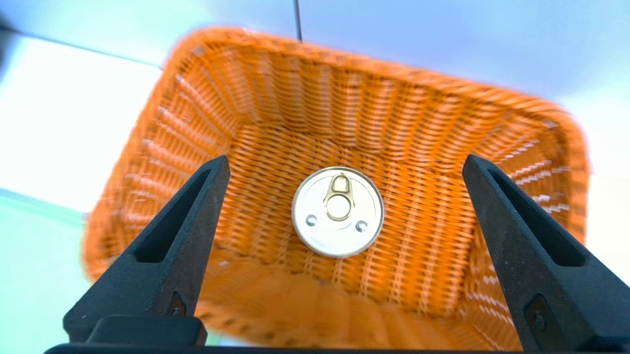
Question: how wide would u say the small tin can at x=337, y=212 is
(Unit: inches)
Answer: I'd say 2.7 in.

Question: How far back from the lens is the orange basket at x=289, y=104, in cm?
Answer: About 28.3 cm.

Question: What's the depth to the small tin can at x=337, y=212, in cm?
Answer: Around 24.0 cm.

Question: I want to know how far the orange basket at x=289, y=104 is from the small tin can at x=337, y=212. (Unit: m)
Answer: Just about 0.108 m.

